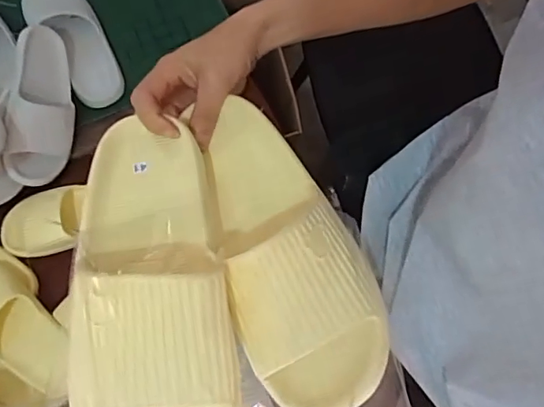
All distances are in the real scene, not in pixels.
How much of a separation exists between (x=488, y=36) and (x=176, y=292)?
73.2 cm

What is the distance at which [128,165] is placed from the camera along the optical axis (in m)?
0.394

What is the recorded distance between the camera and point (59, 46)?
2.915 feet

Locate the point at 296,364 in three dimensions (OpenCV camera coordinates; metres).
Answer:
(0.016, 0.108, 0.343)

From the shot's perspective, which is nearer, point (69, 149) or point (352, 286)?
point (352, 286)

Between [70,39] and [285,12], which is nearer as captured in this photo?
[285,12]

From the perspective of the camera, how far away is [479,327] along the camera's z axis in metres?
0.355

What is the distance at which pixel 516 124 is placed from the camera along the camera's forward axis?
26.7cm

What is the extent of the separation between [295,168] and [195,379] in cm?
18.5

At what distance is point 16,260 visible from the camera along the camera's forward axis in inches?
33.32

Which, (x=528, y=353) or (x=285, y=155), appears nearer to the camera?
(x=528, y=353)

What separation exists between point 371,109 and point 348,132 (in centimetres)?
5.4

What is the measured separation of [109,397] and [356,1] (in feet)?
1.194

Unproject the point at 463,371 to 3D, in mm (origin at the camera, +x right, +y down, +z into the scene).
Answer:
(139, 122, 375)

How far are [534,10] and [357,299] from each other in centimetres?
20.2

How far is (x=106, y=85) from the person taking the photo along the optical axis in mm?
921

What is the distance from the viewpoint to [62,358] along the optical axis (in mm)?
784

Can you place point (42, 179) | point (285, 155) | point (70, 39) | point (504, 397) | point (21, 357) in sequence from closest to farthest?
point (504, 397) → point (285, 155) → point (21, 357) → point (42, 179) → point (70, 39)

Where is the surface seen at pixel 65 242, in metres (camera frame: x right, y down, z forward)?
(-0.339, 0.065, 0.838)

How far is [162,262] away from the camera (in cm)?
36.0

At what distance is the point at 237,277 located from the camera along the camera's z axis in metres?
0.324

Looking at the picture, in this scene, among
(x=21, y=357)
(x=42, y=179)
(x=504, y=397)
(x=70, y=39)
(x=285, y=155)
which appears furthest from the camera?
(x=70, y=39)

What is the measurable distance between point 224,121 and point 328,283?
0.547 ft
